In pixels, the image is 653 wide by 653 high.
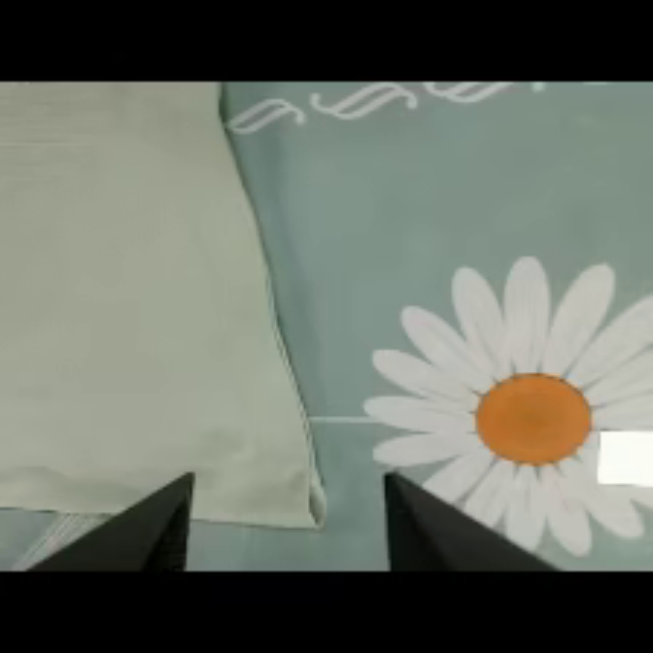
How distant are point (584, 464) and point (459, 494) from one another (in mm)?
49

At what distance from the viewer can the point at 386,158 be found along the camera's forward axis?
0.217 m

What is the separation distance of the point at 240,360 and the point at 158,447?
0.221 ft

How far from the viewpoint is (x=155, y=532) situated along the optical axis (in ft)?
0.496

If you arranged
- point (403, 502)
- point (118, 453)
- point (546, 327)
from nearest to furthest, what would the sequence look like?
1. point (403, 502)
2. point (546, 327)
3. point (118, 453)

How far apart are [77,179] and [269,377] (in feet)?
0.350

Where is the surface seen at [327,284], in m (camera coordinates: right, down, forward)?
(0.016, -0.029, 0.244)

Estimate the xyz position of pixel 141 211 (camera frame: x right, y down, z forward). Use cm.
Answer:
(-5.4, -5.8, 25.4)

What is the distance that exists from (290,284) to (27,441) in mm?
168

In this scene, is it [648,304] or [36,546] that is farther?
[36,546]

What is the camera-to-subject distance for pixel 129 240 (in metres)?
0.262

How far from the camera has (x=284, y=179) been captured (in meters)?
0.231

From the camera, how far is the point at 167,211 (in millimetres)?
251

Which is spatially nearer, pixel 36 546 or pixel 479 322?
pixel 479 322

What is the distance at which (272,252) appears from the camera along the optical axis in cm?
24.5

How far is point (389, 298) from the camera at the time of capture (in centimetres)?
23.9

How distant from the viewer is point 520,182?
20.9 centimetres

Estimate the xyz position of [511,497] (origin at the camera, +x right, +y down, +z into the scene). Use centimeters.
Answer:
(9.0, 5.3, 26.3)

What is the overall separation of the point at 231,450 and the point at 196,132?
5.32 inches

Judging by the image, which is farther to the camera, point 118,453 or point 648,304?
point 118,453

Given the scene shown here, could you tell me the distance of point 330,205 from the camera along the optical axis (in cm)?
23.0

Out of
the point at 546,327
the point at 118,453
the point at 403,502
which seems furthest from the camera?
the point at 118,453

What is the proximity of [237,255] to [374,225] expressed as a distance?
0.054 m
